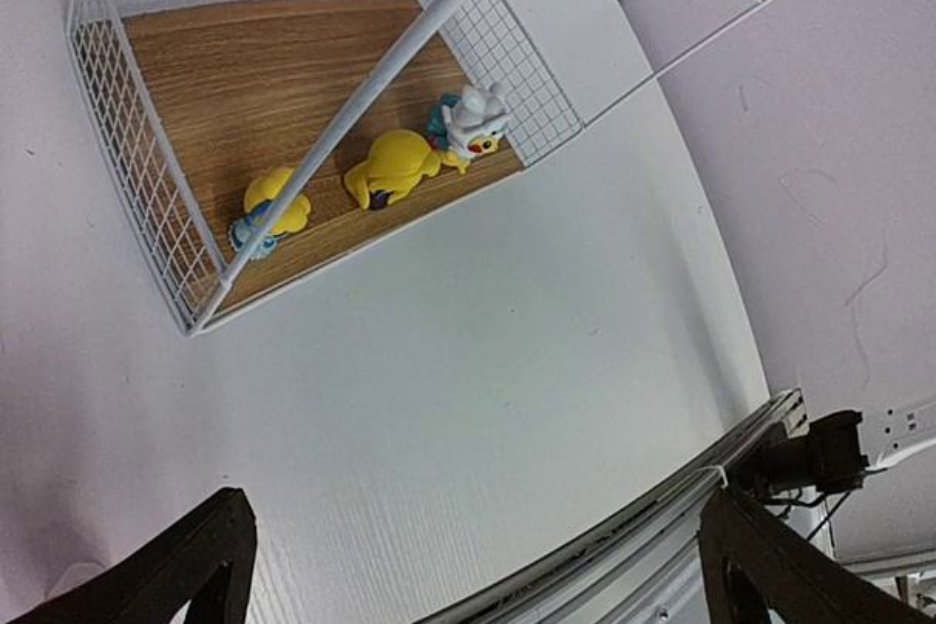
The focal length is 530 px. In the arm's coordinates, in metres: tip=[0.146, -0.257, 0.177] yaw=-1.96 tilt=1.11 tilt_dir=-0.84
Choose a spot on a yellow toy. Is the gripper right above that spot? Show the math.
Yellow toy: pixel (403, 156)
Spot straight below the gripper: (229, 502)
Gap right in the image ≈ 0.044 m
Gap up in the image ≈ 0.182 m
Image right, in the arm's axes = (cos(yaw), sin(yaw)) = (cos(-1.96), sin(-1.96)) = (-0.379, -0.925)
Image up, in the arm's axes = (-sin(yaw), cos(yaw)) = (0.925, -0.379)
Move = gap right × image right + gap up × image up = 0.044 × (-0.379, -0.925) + 0.182 × (0.925, -0.379) = (0.152, -0.110) m
New position = tip + move = (0.146, -0.257) + (0.152, -0.110) = (0.298, -0.367) m
Length of the move = √(0.152² + (-0.110)²) = 0.188 m
Lined up (within 0.02 m)? 0.188 ≥ 0.02, so no
